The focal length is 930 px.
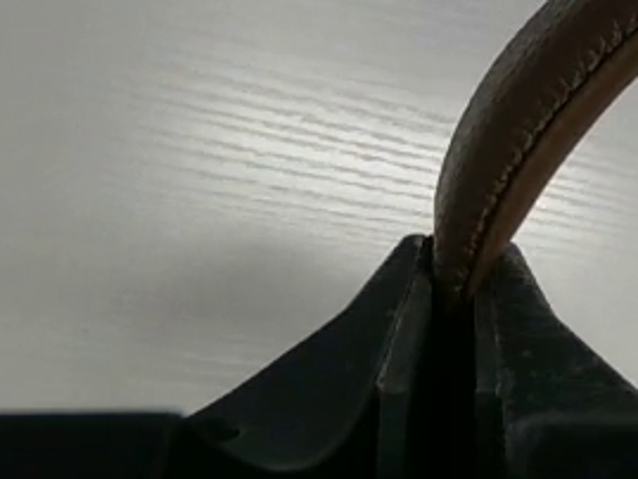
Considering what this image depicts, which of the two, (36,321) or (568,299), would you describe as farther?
(568,299)

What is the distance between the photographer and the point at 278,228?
1.008 ft

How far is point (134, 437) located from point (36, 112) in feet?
0.876

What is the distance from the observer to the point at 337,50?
0.318 metres

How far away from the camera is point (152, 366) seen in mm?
294

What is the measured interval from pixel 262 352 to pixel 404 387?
0.710 ft

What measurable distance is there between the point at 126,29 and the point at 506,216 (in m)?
0.212

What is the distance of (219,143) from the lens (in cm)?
30.4

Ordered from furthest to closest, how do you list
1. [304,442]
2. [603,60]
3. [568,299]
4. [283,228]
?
[568,299], [283,228], [603,60], [304,442]

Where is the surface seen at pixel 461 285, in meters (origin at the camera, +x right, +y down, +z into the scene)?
(0.018, 0.006, 0.118)

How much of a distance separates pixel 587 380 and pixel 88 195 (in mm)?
228

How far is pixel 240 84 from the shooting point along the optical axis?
308mm

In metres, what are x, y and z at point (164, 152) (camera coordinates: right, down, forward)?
(-0.046, -0.027, 0.299)

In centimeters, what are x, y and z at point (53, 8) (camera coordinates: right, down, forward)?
(-7.9, -7.0, 29.4)

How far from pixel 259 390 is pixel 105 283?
0.210 m

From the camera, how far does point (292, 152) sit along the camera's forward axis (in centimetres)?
31.1

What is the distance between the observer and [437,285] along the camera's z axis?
12.1 centimetres

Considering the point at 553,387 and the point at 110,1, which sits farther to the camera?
the point at 110,1

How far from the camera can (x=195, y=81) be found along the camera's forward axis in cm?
30.4

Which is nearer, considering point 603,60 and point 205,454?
point 205,454

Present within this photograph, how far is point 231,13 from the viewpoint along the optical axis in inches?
12.17

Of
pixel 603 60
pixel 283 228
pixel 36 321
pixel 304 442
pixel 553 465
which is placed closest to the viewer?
pixel 553 465

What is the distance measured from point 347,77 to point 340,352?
230 mm
